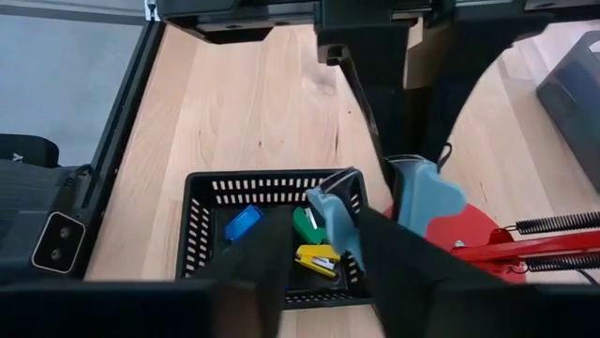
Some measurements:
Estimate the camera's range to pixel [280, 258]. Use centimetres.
Around 8.1cm.
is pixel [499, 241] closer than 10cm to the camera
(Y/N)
N.
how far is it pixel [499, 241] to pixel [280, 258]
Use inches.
Around 8.0in.
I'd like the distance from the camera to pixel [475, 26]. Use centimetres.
Around 9.6cm.
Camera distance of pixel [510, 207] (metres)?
Around 0.334m.
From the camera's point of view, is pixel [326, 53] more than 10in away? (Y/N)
N.
